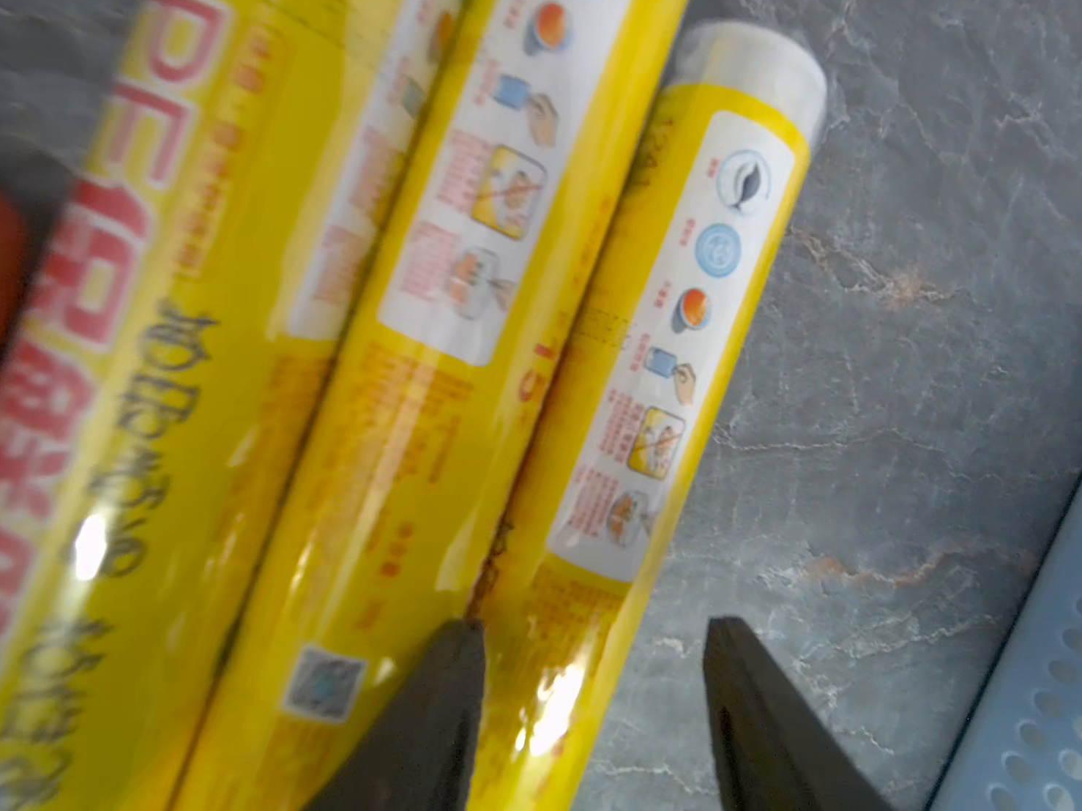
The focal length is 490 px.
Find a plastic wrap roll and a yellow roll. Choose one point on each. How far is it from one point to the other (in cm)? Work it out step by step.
Plastic wrap roll: at (113, 510), depth ≈ 6.6 cm
Yellow roll: at (513, 184), depth ≈ 8.3 cm
Offset across the image ≈ 7.0 cm
Depth offset = 8.3 - 6.6 = 1.7 cm
Total distance = √(offset across the image² + depth offset²) = √(7.0² + 1.7²) = 7.2 cm
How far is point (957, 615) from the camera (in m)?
0.22
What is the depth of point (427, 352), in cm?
8.0
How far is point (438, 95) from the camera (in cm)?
8.1
